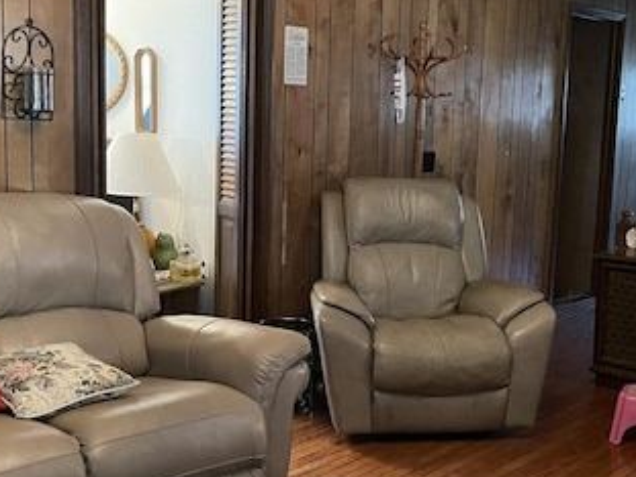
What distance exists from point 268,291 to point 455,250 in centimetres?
89

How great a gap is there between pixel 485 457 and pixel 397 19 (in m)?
2.30

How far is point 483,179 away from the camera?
546 centimetres

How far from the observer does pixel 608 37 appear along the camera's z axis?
6464 millimetres

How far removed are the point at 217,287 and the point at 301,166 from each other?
0.74m

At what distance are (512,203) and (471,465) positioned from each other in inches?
99.7

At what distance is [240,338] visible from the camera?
2.93 m

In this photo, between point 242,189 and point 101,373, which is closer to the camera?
point 101,373

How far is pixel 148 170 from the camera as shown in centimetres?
401

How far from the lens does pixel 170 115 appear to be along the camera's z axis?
4.79 metres

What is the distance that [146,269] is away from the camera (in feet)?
10.8

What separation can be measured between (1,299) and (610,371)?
301 centimetres

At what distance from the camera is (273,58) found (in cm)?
414

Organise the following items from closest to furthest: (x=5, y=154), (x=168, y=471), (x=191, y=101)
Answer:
(x=168, y=471)
(x=5, y=154)
(x=191, y=101)

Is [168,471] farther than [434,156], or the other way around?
[434,156]

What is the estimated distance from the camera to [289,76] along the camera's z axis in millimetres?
4220

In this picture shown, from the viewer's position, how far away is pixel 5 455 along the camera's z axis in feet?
7.27

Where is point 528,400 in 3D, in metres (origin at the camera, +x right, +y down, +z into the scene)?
(0.87, 0.67, 3.77)

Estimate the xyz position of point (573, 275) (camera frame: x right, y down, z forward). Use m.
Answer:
(1.86, 0.27, 6.62)

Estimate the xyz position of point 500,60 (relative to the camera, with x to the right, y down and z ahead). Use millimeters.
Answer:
(1083, -1057, 5426)

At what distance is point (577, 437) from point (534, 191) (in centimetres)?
237

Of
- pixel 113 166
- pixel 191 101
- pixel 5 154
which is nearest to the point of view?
pixel 5 154

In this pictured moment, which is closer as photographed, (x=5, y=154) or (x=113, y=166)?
(x=5, y=154)
